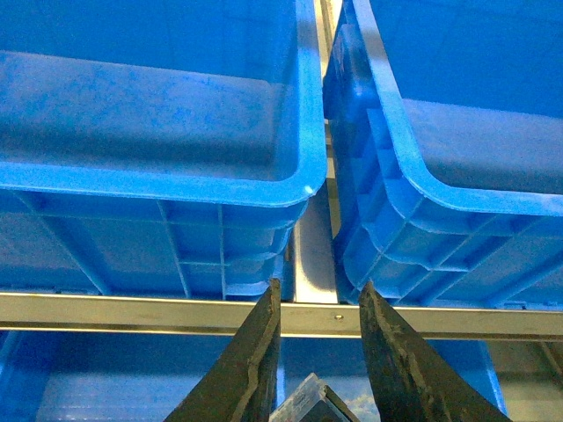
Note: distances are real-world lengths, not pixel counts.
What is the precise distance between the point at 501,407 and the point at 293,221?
0.681 meters

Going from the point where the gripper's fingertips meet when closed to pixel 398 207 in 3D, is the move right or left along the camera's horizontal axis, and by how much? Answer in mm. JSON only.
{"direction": "right", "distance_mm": 53}

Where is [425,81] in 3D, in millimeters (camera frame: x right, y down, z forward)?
(181, -184, 466)

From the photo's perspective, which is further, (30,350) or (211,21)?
(30,350)

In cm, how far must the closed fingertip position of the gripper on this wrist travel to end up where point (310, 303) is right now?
19.1

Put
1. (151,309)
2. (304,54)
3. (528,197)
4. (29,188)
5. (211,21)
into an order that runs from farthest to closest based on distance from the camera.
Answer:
(211,21)
(151,309)
(304,54)
(528,197)
(29,188)

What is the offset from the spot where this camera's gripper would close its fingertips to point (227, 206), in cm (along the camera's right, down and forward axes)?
(-3.8, -2.9, 6.9)

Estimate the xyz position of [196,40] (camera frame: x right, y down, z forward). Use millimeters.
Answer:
(-109, -213, 416)

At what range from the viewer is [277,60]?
40.8 cm

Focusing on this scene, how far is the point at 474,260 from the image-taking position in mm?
231

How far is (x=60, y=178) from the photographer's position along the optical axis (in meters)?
0.155

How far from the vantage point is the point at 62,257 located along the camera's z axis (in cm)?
21.6

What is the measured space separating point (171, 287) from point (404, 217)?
0.169 meters

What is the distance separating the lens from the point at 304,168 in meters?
0.177

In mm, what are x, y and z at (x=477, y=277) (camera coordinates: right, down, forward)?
(141, 43, 263)

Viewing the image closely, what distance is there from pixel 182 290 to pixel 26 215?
0.376 ft

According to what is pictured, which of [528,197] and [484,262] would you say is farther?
[484,262]

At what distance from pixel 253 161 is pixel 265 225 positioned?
21.8cm

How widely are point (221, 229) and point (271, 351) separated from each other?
0.113 metres

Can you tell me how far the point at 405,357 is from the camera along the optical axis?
7.2 cm

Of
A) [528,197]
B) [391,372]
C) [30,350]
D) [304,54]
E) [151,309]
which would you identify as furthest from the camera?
[30,350]

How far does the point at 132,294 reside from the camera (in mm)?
270

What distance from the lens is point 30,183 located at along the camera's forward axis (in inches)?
5.95

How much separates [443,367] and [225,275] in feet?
0.633

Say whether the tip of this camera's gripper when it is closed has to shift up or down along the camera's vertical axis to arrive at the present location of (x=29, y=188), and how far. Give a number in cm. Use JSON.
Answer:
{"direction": "up", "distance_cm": 3.6}

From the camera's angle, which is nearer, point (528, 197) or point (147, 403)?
point (528, 197)

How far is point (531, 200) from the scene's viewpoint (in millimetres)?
183
